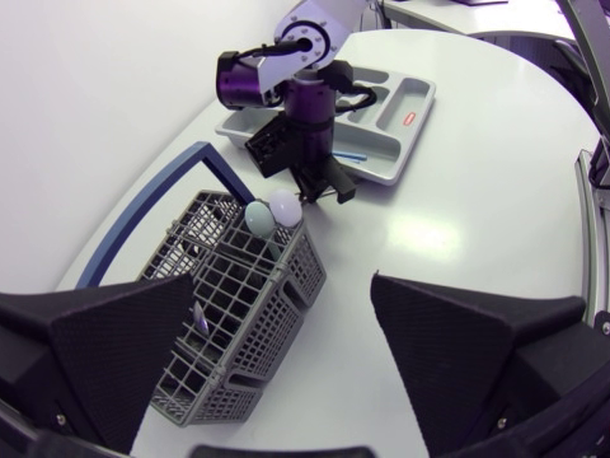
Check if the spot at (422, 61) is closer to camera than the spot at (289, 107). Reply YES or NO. NO.
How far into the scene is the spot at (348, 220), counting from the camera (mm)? 391
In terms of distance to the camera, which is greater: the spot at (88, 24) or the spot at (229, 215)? spot at (88, 24)
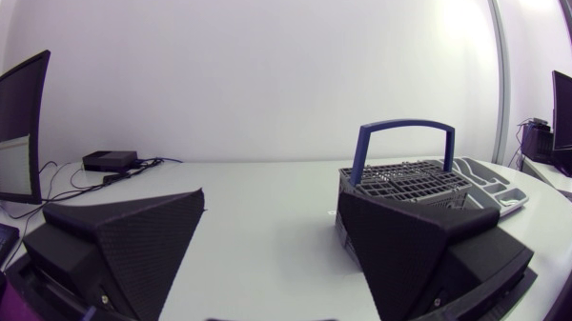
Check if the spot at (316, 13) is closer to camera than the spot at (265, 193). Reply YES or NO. NO.
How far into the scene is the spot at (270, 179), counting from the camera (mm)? 642
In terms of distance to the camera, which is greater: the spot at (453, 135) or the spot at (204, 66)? spot at (204, 66)
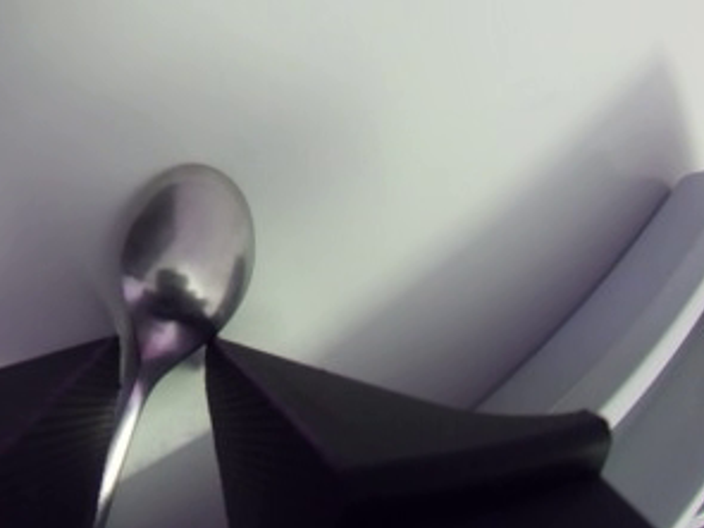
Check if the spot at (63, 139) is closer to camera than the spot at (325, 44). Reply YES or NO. YES.
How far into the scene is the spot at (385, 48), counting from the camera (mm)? 134
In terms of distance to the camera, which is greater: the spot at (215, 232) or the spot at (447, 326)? spot at (447, 326)
